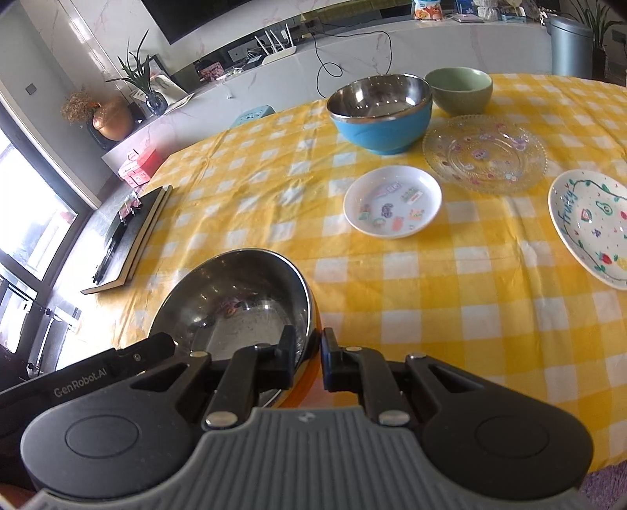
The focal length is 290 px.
What's the 3D distance the spot at pixel column 386, row 231 to the small white sticker dish located at column 392, row 200? Report lengths in cm.
4.0 cm.
The spot at pixel column 110, row 228: less than 22 cm from camera? Return a boolean.
False
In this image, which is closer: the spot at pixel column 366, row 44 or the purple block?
I can't answer that: there isn't a purple block in the photo.
